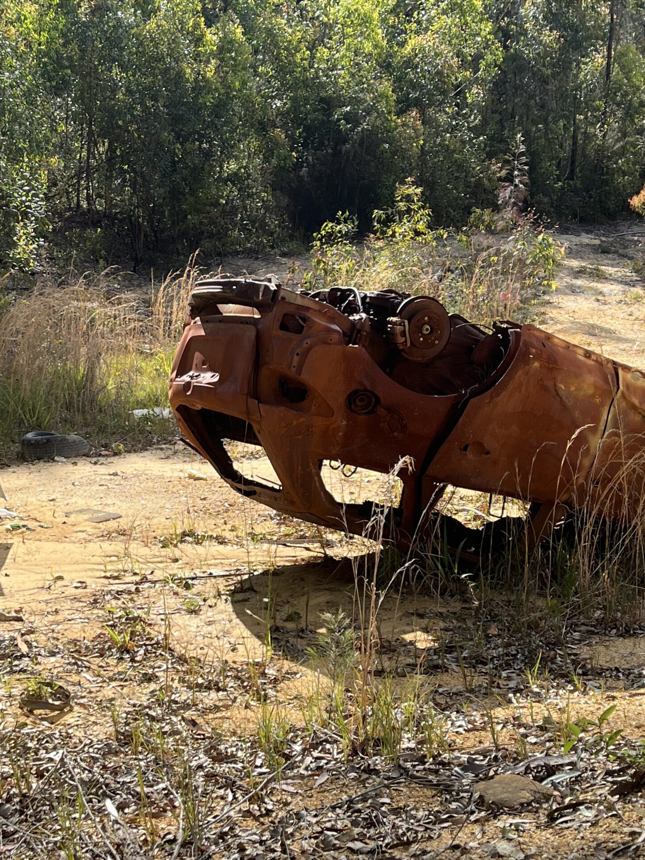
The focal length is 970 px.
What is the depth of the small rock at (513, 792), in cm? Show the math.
Endpoints: (473, 791), (555, 791)
Physical size ≈ 23.2 cm
Apparent size = 555 − 473 = 82 px
Distance = focal length × physical size ÷ apparent size = 970 × 23.2 ÷ 82 = 274.4 cm
